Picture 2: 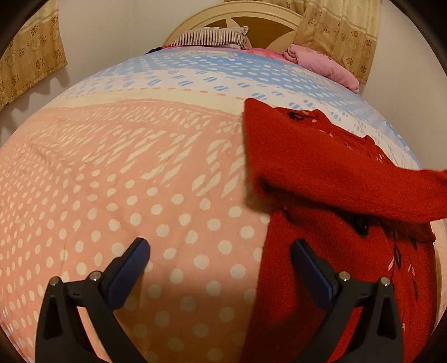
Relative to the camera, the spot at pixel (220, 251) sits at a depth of 10.7 cm.
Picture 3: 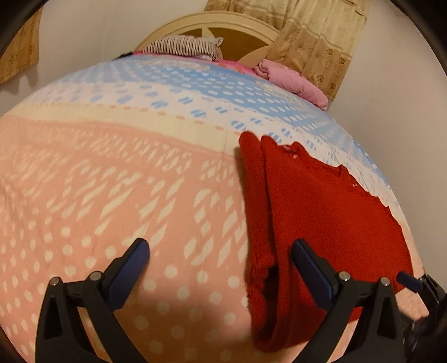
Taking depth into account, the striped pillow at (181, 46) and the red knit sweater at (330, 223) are 145.8 cm apart.
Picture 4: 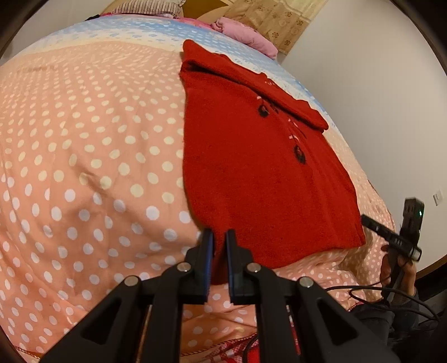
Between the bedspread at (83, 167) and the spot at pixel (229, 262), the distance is 12.2 cm.
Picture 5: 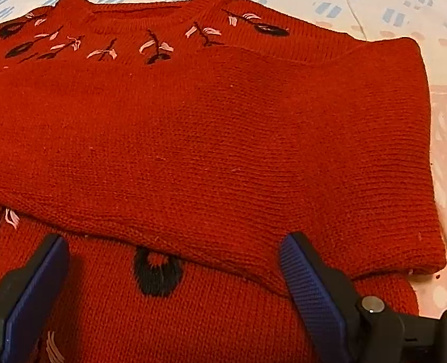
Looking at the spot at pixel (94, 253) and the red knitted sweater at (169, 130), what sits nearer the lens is the spot at pixel (94, 253).
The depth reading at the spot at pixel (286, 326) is 9.9 cm.
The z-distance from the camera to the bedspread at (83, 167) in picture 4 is 9.9 cm.
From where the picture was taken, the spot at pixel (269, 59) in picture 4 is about 96.0 cm away.
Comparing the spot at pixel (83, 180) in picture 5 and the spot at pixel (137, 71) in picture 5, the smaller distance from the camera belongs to the spot at pixel (83, 180) in picture 5.
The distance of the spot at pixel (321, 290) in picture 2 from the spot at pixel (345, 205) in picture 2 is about 6.7 cm.
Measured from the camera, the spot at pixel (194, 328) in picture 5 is 9.9 cm away.
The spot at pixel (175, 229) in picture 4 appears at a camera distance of 11.2 cm.
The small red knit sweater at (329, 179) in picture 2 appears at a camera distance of 10.9 cm.
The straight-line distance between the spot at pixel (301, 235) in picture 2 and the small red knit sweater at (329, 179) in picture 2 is 4.7 cm.
